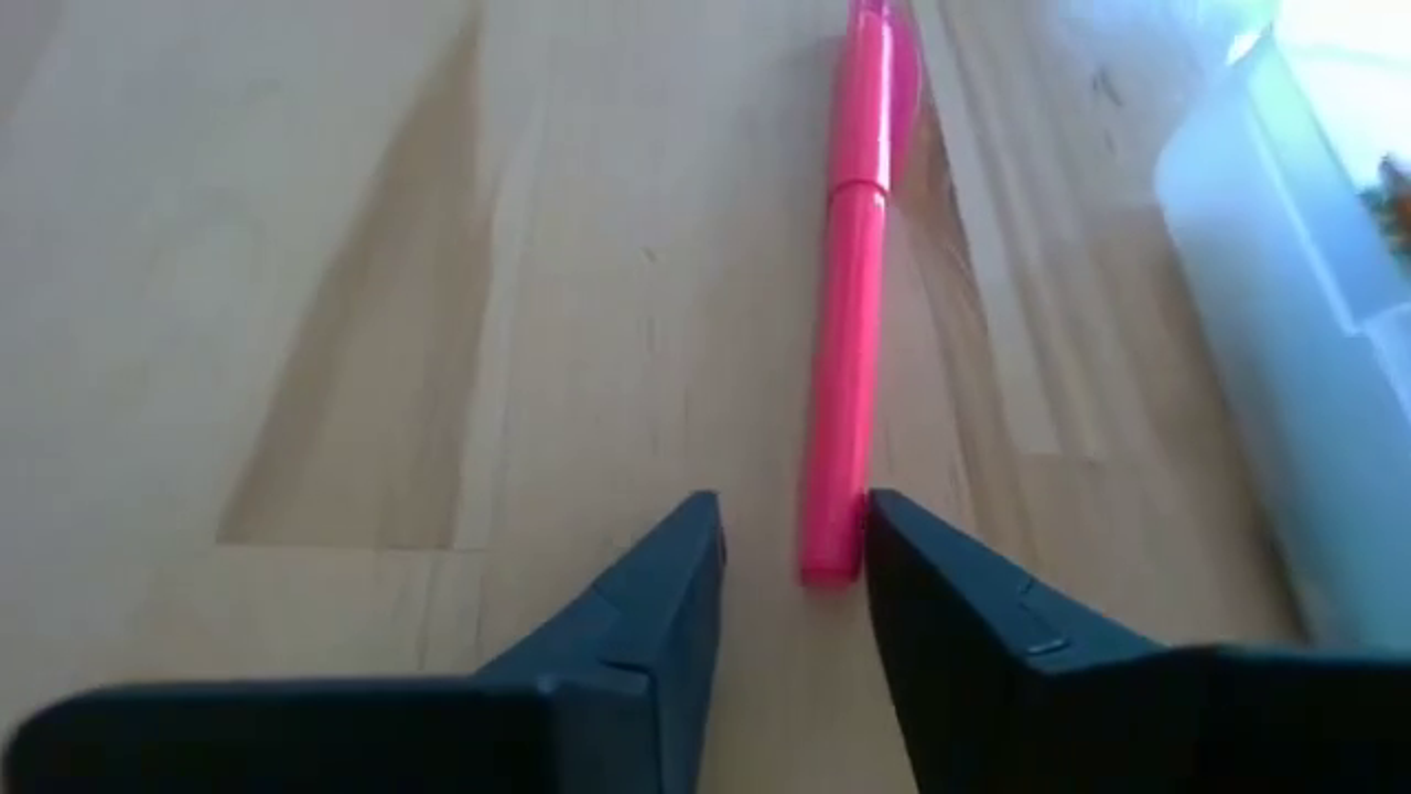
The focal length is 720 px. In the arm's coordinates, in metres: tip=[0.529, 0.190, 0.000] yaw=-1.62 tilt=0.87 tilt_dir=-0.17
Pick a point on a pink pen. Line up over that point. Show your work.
Pink pen: pixel (830, 565)
Going straight down, the gripper lands at: (788, 523)
Error right in the picture ~ 0.002 m
Error up in the picture ~ -0.011 m
Picture right, in the arm's axes = (cos(yaw), sin(yaw)) = (cos(-1.62), sin(-1.62)) = (-0.049, -0.999)
Picture up, in the arm's axes = (-sin(yaw), cos(yaw)) = (0.999, -0.049)
Move = error right * picture right + error up * picture up = 0.002 * (-0.049, -0.999) + (-0.011) * (0.999, -0.049) = (-0.011, -0.001) m
Goal = tip + move = (0.529, 0.190) + (-0.011, -0.001) = (0.518, 0.189) m
Distance to move = sqrt((-0.011)**2 + (-0.001)**2) = 0.011 m
Lined up already (within 0.02 m)? 0.011 < 0.02, so yes
